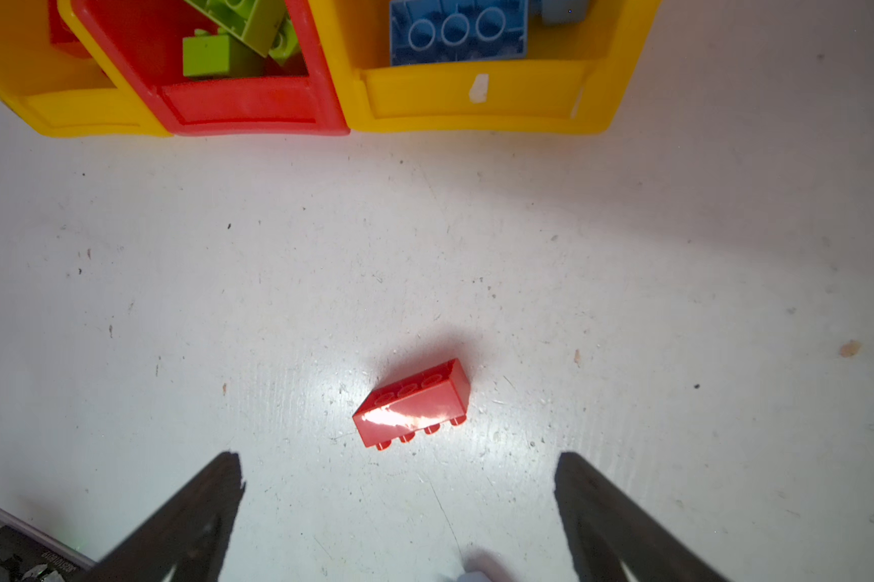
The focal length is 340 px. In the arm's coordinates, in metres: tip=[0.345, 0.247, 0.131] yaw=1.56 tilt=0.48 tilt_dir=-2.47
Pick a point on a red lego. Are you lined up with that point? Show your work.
Red lego: at (414, 404)
Where the gripper would land: (450, 347)
Gap right in the picture ≈ -0.015 m
Gap up in the picture ≈ -0.022 m
Picture right, in the arm's axes = (cos(yaw), sin(yaw)) = (cos(1.56), sin(1.56)) = (0.011, 1.000)
Picture up, in the arm's axes = (-sin(yaw), cos(yaw)) = (-1.000, 0.011)
Move = gap right * picture right + gap up * picture up = -0.015 * (0.011, 1.000) + (-0.022) * (-1.000, 0.011) = (0.022, -0.015) m
New position = tip + move = (0.345, 0.247) + (0.022, -0.015) = (0.367, 0.232) m
Length of the move = sqrt(0.022^2 + (-0.015)^2) = 0.027 m
Lined up (within 0.02 m)? 0.027 >= 0.02, so no
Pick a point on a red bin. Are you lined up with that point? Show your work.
Red bin: at (135, 17)
Where the gripper would land: (450, 347)
Gap right in the picture ≈ -0.156 m
Gap up in the picture ≈ 0.168 m
Picture right, in the arm's axes = (cos(yaw), sin(yaw)) = (cos(1.56), sin(1.56)) = (0.011, 1.000)
Picture up, in the arm's axes = (-sin(yaw), cos(yaw)) = (-1.000, 0.011)
Move = gap right * picture right + gap up * picture up = -0.156 * (0.011, 1.000) + 0.168 * (-1.000, 0.011) = (-0.170, -0.154) m
New position = tip + move = (0.345, 0.247) + (-0.170, -0.154) = (0.175, 0.093) m
Length of the move = sqrt((-0.170)^2 + (-0.154)^2) = 0.229 m
Lined up (within 0.02 m)? 0.229 >= 0.02, so no
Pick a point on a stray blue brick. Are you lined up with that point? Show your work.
Stray blue brick: at (461, 23)
Where the gripper would land: (450, 347)
Gap right in the picture ≈ 0.007 m
Gap up in the picture ≈ 0.155 m
Picture right, in the arm's axes = (cos(yaw), sin(yaw)) = (cos(1.56), sin(1.56)) = (0.011, 1.000)
Picture up, in the arm's axes = (-sin(yaw), cos(yaw)) = (-1.000, 0.011)
Move = gap right * picture right + gap up * picture up = 0.007 * (0.011, 1.000) + 0.155 * (-1.000, 0.011) = (-0.155, 0.009) m
New position = tip + move = (0.345, 0.247) + (-0.155, 0.009) = (0.190, 0.256) m
Length of the move = sqrt((-0.155)^2 + 0.009^2) = 0.155 m
Lined up (within 0.02 m)? 0.155 >= 0.02, so no
